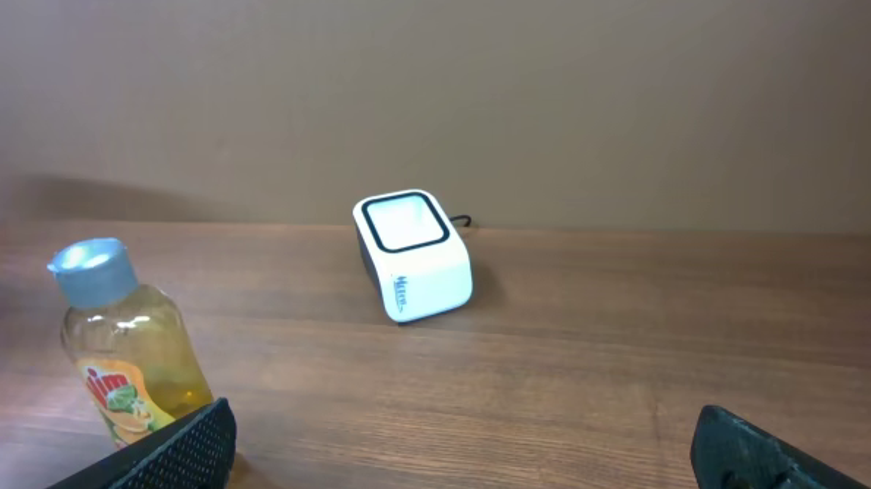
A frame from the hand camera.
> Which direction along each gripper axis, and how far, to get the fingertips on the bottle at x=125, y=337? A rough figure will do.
Move 18 cm left, 7 cm down and 13 cm forward.
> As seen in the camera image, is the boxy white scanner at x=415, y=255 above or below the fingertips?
The boxy white scanner at x=415, y=255 appears above the fingertips in the camera image.
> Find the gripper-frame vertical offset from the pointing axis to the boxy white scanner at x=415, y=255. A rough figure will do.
You'd move 11 cm down.
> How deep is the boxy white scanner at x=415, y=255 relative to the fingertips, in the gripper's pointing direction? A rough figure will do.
It's 33 cm.
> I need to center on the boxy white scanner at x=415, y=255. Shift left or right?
Left, judging by the image.
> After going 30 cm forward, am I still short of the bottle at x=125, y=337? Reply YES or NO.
NO.
